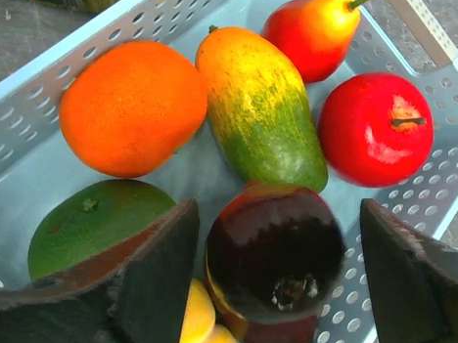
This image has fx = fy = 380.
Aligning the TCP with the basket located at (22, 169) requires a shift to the left.
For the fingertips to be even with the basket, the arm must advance five centimetres.
